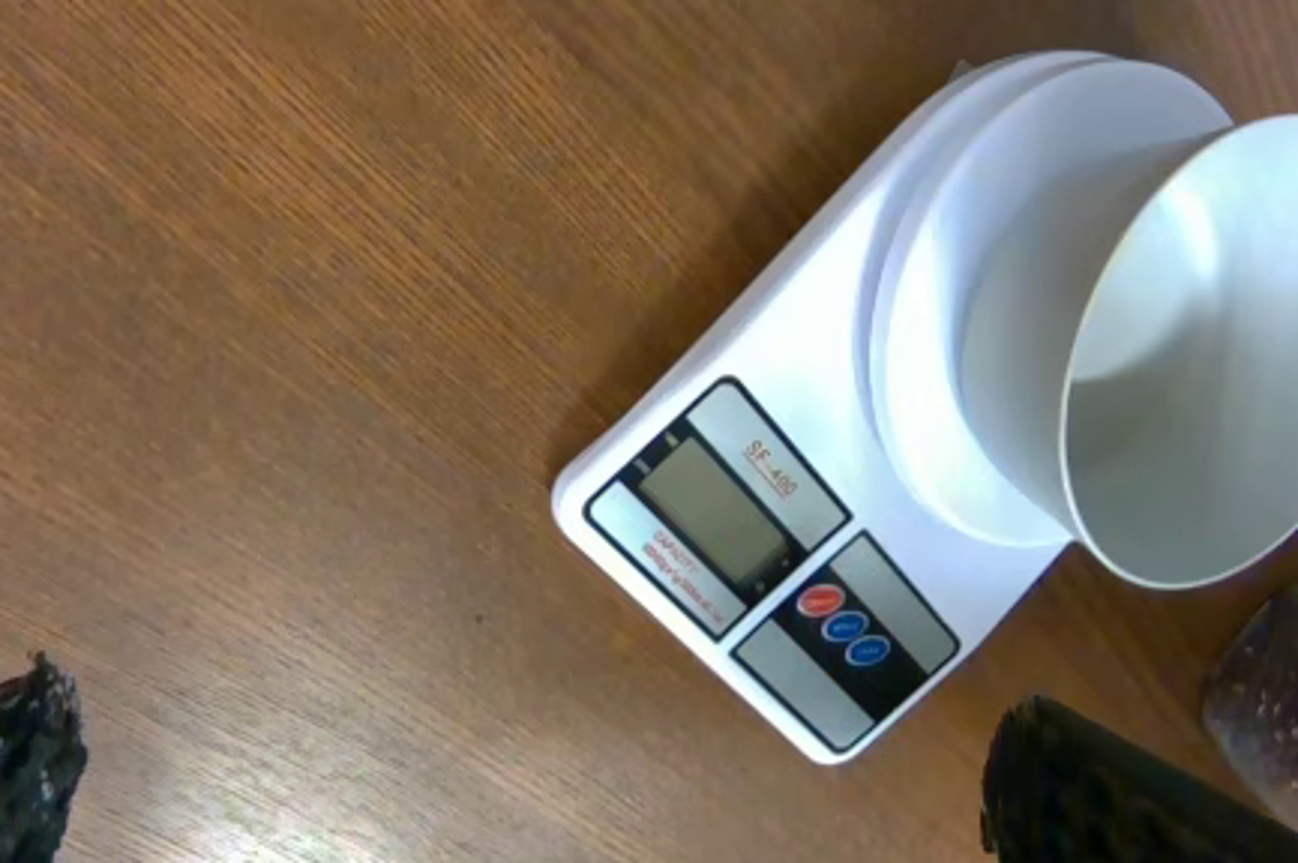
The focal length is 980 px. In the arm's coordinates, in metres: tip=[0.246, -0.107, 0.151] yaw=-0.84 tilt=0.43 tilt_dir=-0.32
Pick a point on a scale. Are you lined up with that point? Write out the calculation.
Scale: at (792, 504)
Going straight down, the gripper lands at: (300, 382)
Gap right in the image ≈ 0.135 m
Gap up in the image ≈ -0.042 m
Image right, in the arm's axes = (cos(yaw), sin(yaw)) = (cos(-0.84), sin(-0.84)) = (0.667, -0.745)
Image up, in the arm's axes = (-sin(yaw), cos(yaw)) = (0.745, 0.667)
Move = gap right × image right + gap up × image up = 0.135 × (0.667, -0.745) + (-0.042) × (0.745, 0.667) = (0.059, -0.129) m
New position = tip + move = (0.246, -0.107) + (0.059, -0.129) = (0.305, -0.236) m
Distance to move = √(0.059² + (-0.129)²) = 0.142 m
Lined up (within 0.02 m)? 0.142 ≥ 0.02, so no
